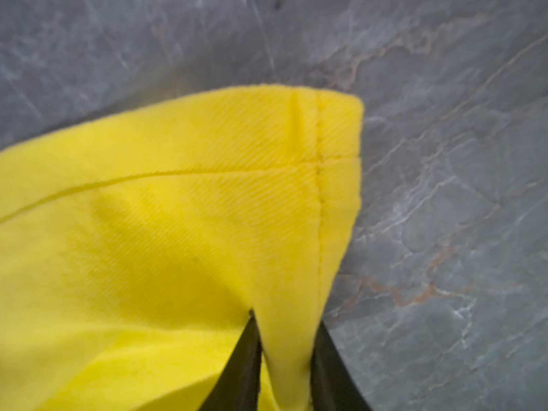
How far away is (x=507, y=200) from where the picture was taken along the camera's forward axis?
0.077 m

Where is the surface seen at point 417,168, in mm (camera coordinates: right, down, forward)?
(47, -11, 74)

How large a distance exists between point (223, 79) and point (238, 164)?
23 mm

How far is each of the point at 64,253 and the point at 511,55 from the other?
15.0 cm

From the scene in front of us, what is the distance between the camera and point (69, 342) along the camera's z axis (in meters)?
0.091

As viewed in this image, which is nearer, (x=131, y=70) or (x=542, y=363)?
(x=131, y=70)

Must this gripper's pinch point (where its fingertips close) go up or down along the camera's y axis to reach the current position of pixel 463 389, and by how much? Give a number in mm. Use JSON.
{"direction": "down", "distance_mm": 31}

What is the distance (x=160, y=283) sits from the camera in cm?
8.4

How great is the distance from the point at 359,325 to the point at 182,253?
0.075 m

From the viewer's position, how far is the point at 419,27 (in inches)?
2.43

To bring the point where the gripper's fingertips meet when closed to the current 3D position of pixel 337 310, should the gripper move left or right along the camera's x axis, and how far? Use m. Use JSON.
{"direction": "right", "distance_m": 0.022}

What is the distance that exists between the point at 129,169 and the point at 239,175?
34 mm

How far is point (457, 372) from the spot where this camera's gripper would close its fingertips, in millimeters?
81

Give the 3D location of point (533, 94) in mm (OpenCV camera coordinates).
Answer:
(79, -32, 66)

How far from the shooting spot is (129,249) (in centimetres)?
7.9

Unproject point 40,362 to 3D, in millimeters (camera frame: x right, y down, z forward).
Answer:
(-88, 56, 92)

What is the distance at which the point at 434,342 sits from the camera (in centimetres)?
9.7

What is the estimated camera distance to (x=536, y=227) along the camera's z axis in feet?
0.261

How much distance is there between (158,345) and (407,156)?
11.4 centimetres

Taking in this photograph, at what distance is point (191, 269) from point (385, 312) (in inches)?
3.03

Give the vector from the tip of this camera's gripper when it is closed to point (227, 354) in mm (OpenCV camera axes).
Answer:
(-23, 9, 1)

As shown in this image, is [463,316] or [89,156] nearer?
[89,156]

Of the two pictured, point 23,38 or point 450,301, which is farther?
point 450,301

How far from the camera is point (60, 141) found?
0.070 m

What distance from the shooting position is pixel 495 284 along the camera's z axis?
87 millimetres
